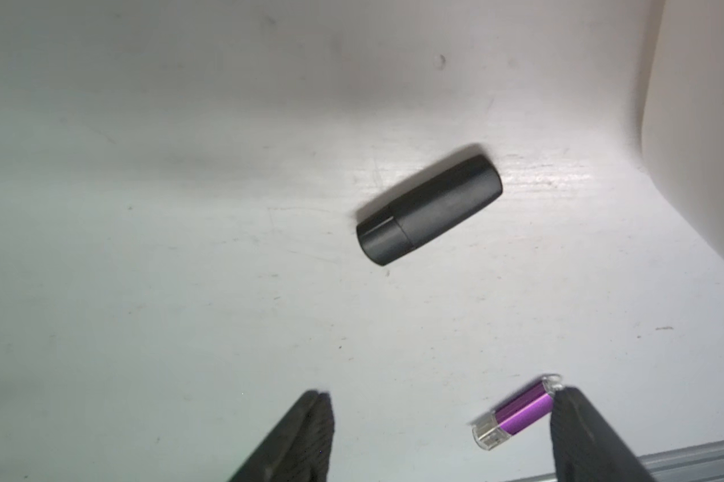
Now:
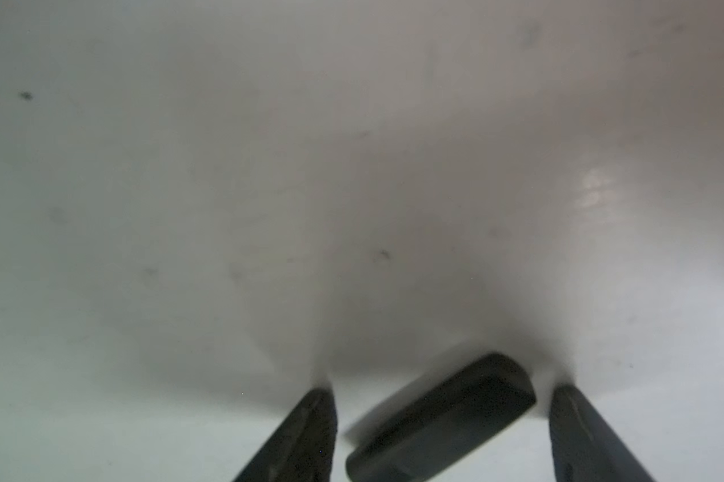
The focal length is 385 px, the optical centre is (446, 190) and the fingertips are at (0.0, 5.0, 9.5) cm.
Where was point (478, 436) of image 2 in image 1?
[461, 213]
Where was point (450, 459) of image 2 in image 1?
[440, 229]
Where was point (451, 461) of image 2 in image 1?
[441, 231]
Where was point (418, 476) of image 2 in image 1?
[411, 242]
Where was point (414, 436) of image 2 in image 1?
[419, 204]
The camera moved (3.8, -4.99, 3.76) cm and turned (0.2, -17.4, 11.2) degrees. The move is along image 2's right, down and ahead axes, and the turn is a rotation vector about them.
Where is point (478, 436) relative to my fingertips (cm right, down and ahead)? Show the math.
Match in image 1: (461, 213)
Lens distortion: small
With the camera's turn undone = (461, 213) rotated by (-0.2, 17.4, -11.2) degrees = (587, 200)
Parallax in y = 200 - 436 = -236 px
Pixels from centre = 200 - 190 = 10 px
Depth = (focal length · move down - pixels from centre · move ahead) / parallax = (385 · (-4.99) - 10 · 3.76) / (-236) = (-1921.15 - 37.6) / (-236) = -1958.75 / (-236) = 8.3 cm
Right of the camera ≈ 0.7 cm
Down from the camera ≈ 5.0 cm
Offset = (right, down, depth) - fingertips = (0.7, 5.0, 8.3) - (0.0, 5.0, 9.5) = (0.7, 0.0, -1.2) cm
If I closed now, would that point be between the fingertips? yes
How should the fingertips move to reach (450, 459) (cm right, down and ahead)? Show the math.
Match in image 1: (440, 229)
Lens distortion: small
With the camera's turn undone = (440, 229) rotated by (-0.2, 17.4, -11.2) degrees = (568, 221)
Parallax in y = 221 - 459 = -238 px
Pixels from centre = 221 - 190 = 31 px
Depth = (focal length · move down - pixels from centre · move ahead) / parallax = (385 · (-4.99) - 31 · 3.76) / (-238) = (-1921.15 - 116.56) / (-238) = -2037.71 / (-238) = 8.6 cm
Right of the camera ≈ 0.1 cm
Down from the camera ≈ 5.6 cm
Offset = (right, down, depth) - fingertips = (0.1, 5.6, 8.6) - (0.0, 5.0, 9.5) = (0.1, 0.6, -0.9) cm
If I closed now, would that point be between the fingertips? yes
